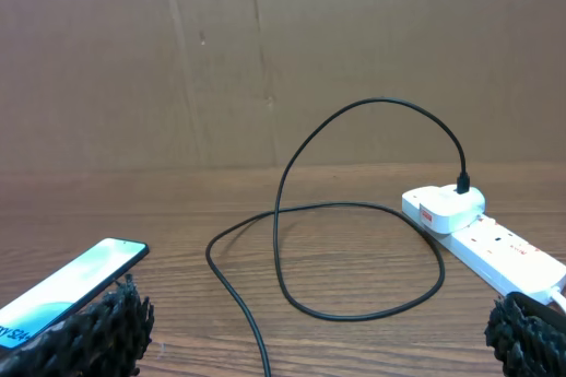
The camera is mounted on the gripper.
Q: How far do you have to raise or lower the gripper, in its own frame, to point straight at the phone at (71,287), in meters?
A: Down: 0.192m
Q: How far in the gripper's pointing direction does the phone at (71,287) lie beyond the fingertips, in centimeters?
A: About 22.0cm
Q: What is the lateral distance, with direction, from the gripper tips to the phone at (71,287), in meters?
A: Left: 0.278m
